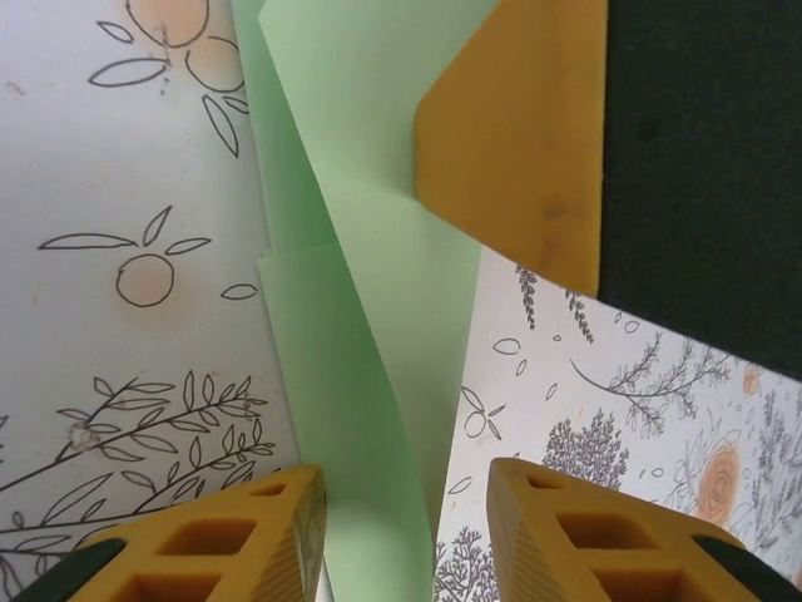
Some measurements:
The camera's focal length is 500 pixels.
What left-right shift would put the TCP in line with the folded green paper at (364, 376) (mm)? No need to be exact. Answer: left by 8
